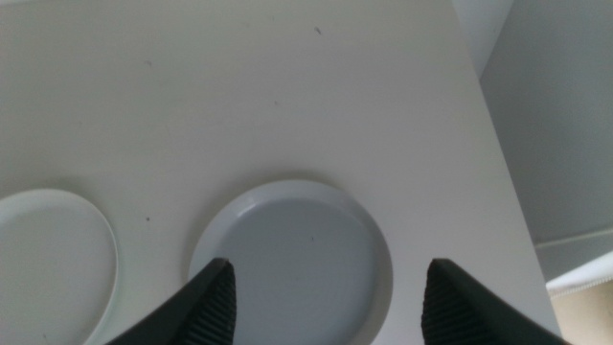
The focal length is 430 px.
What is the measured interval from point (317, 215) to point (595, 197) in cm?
38.9

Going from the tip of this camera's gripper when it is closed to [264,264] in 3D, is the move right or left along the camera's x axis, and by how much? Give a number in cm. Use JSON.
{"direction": "left", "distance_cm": 4.7}

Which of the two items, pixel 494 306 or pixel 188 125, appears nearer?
pixel 494 306

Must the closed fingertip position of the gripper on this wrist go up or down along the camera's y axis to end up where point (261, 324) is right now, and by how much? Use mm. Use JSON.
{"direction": "down", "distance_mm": 109}

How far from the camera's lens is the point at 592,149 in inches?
22.22

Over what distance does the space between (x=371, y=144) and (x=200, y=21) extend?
27.7 cm

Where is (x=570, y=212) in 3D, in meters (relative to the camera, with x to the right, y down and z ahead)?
(0.381, 0.059, 0.630)

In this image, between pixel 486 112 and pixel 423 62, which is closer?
pixel 486 112

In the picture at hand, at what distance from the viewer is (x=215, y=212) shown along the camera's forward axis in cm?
44.6

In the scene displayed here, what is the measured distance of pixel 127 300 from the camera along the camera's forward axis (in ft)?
1.364

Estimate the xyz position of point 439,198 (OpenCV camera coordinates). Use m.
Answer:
(0.132, 0.027, 0.433)

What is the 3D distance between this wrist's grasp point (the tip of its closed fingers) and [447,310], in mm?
31

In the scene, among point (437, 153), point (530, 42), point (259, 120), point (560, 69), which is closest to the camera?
point (437, 153)

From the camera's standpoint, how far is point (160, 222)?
0.447m

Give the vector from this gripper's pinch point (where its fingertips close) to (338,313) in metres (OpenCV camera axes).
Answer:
(0.022, 0.098, 0.278)

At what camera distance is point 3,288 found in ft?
1.387

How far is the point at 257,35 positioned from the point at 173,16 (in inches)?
4.60

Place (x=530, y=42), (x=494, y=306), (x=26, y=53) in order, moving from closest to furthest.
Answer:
(x=494, y=306) → (x=26, y=53) → (x=530, y=42)

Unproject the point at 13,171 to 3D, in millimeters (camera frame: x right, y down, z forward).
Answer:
(-327, -1, 486)

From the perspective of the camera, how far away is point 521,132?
75.3 centimetres

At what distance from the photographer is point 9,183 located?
1.575ft

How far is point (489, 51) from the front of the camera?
2.704ft

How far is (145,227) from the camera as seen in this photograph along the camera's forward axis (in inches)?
17.58

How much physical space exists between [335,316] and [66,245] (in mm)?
276

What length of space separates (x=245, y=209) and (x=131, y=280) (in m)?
0.128

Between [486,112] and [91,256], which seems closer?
[91,256]

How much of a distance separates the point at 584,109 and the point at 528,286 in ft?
0.988
